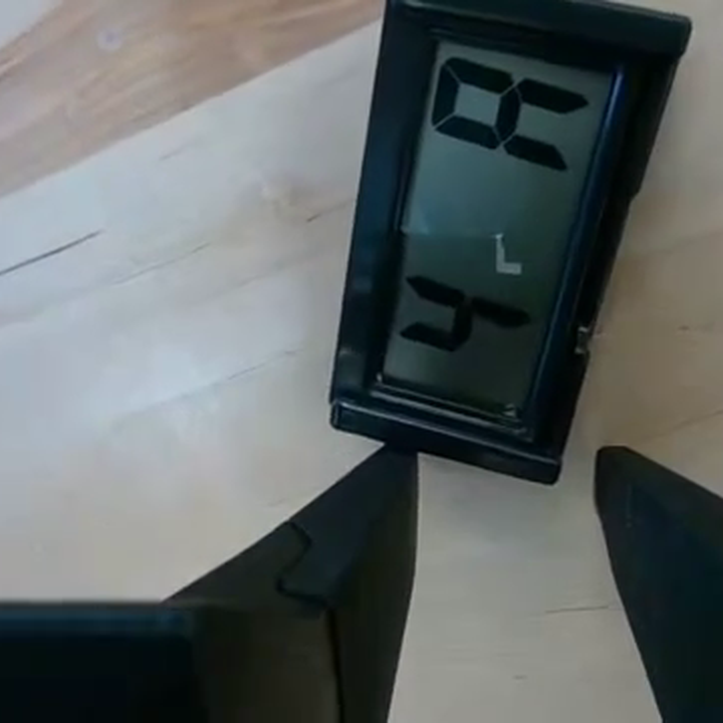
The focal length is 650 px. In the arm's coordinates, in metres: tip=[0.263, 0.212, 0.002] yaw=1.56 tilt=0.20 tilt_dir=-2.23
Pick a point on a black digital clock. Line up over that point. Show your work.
Black digital clock: pixel (499, 223)
Where the gripper would land: (511, 479)
Error right in the image ~ 0.001 m
Error up in the image ~ 0.043 m
Image right, in the arm's axes = (cos(yaw), sin(yaw)) = (cos(1.56), sin(1.56)) = (0.011, 1.000)
Image up, in the arm's axes = (-sin(yaw), cos(yaw)) = (-1.000, 0.011)
Move = error right * image right + error up * image up = 0.001 * (0.011, 1.000) + 0.043 * (-1.000, 0.011) = (-0.043, 0.001) m
New position = tip + move = (0.263, 0.212) + (-0.043, 0.001) = (0.220, 0.213) m
Distance to move = sqrt((-0.043)**2 + 0.001**2) = 0.043 m
Already lined up (within 0.02 m)? 0.043 >= 0.02, so no
